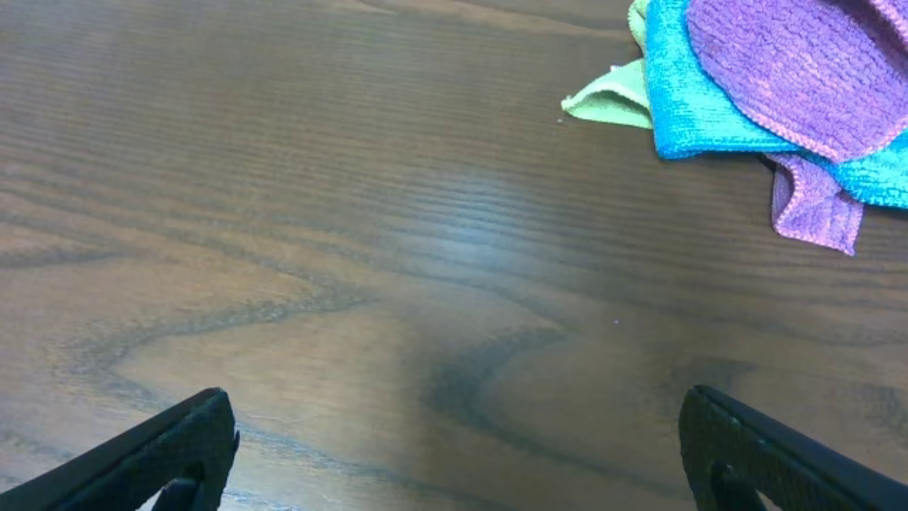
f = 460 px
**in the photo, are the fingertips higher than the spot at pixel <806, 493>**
Yes.

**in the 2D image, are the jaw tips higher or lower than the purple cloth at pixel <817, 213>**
The jaw tips are lower in the 2D image.

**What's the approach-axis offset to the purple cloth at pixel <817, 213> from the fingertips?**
0.132 meters ahead.

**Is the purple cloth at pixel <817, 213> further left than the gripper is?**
no

